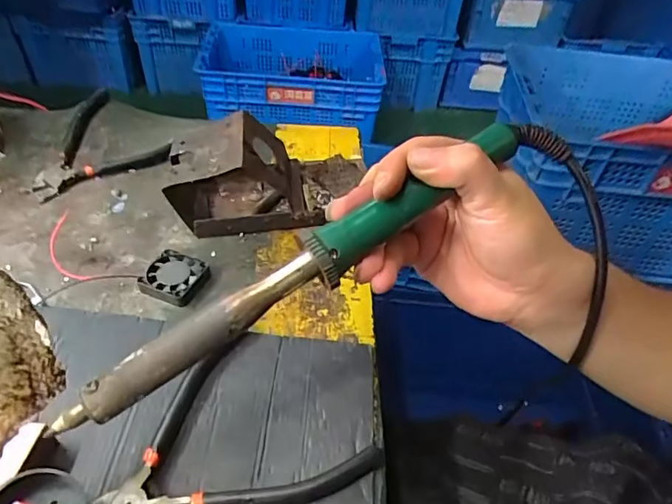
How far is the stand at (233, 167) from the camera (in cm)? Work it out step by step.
Edges: (161, 189), (304, 189)
Real size across the line of sight ≈ 12.0 cm
Size in pixels = 304 − 161 = 143 px
Focal length ≈ 510 px
Distance = focal length × real size / size in pixels = 510 × 12.0 / 143 = 42.8 cm
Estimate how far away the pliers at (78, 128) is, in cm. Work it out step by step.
Edges: (31, 188), (172, 140)
Real size across the line of sight ≈ 14.3 cm
Size in pixels = √((172 − 31)² + (188 − 140)²) = 149 px
Distance = focal length × real size / size in pixels = 510 × 14.3 / 149 = 48.9 cm
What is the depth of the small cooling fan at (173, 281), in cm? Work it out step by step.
Edges: (137, 284), (209, 268)
Real size across the line of sight ≈ 5.7 cm
Size in pixels = √((209 − 137)² + (284 − 268)²) = 74 px
Distance = focal length × real size / size in pixels = 510 × 5.7 / 74 = 39.3 cm
